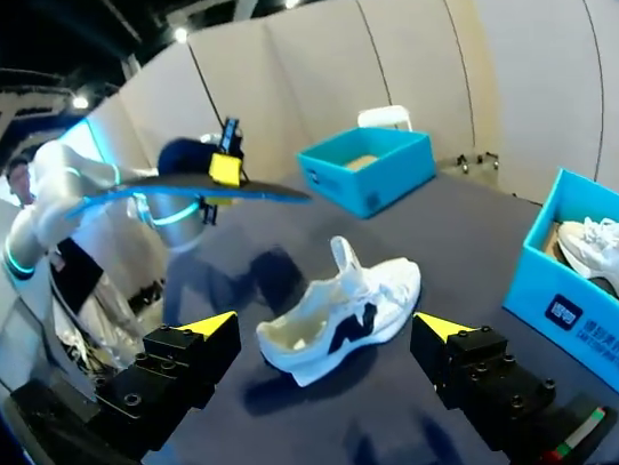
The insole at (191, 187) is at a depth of 6 in.
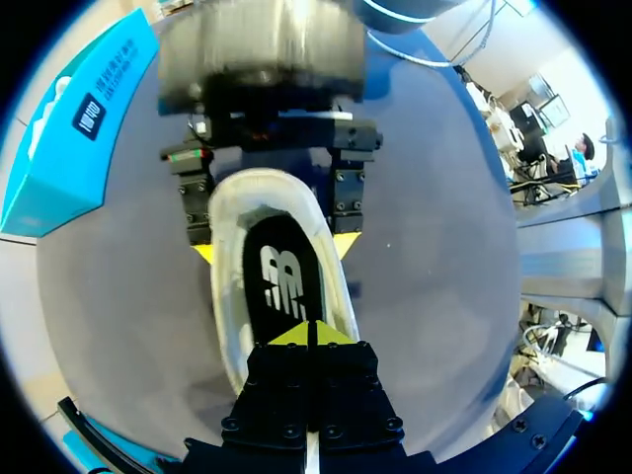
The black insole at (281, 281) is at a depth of 6 in.
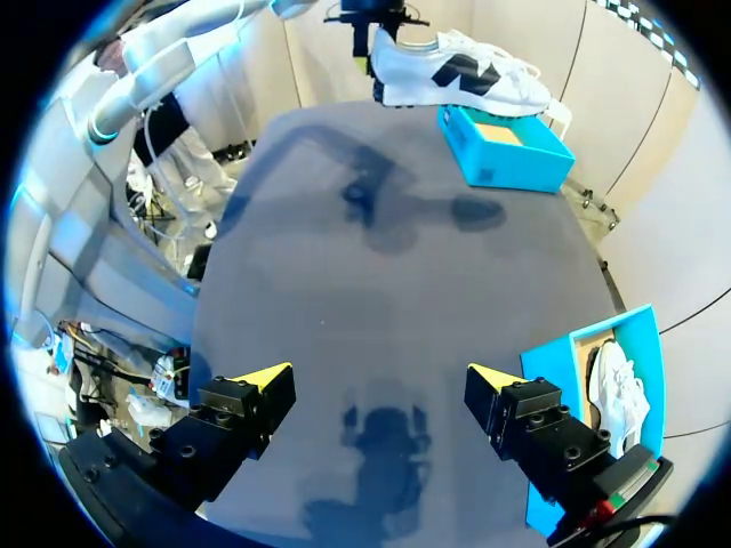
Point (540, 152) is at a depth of 16 in.
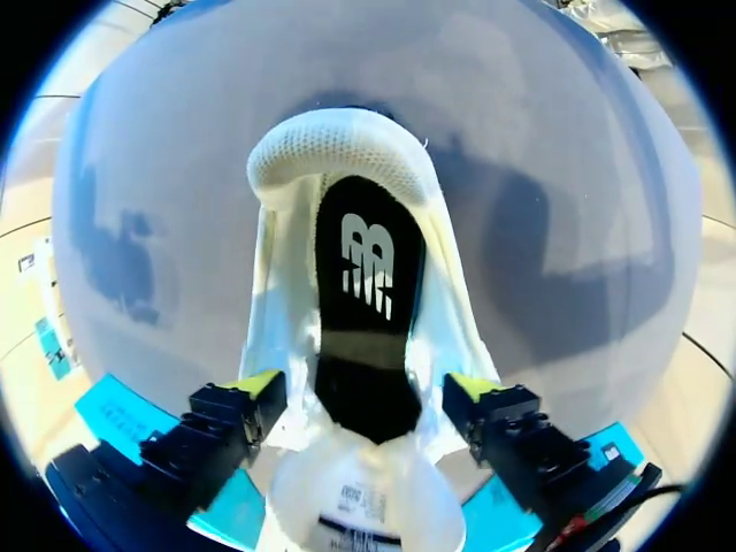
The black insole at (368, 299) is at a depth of 5 in.
